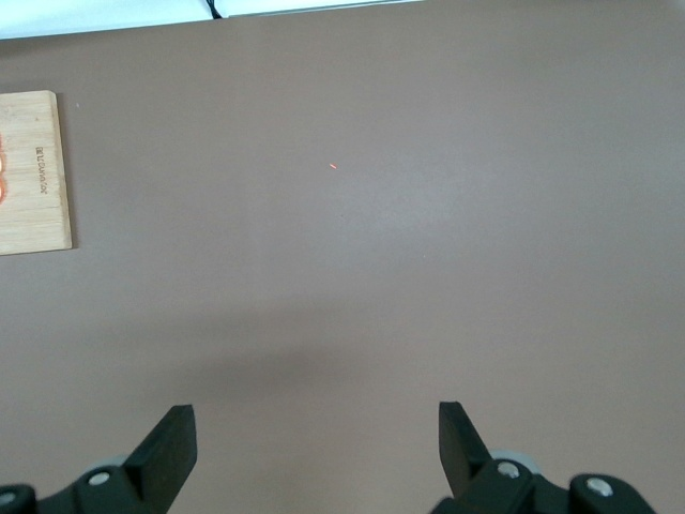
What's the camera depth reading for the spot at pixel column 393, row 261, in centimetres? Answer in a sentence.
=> Relative to the camera, the spot at pixel column 393, row 261 sits at a depth of 63.8cm.
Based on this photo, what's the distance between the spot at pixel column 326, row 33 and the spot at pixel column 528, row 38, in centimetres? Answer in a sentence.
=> The spot at pixel column 326, row 33 and the spot at pixel column 528, row 38 are 30.7cm apart.
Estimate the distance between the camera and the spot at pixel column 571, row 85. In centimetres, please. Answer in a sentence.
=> From the viewpoint of this photo, the spot at pixel column 571, row 85 is 62.8cm away.
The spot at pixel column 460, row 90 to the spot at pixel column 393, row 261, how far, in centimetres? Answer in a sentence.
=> Measured in 3D, the distance from the spot at pixel column 460, row 90 to the spot at pixel column 393, row 261 is 28.1cm.
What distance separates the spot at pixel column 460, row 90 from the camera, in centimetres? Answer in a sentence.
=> In camera coordinates, the spot at pixel column 460, row 90 has a depth of 63.0cm.
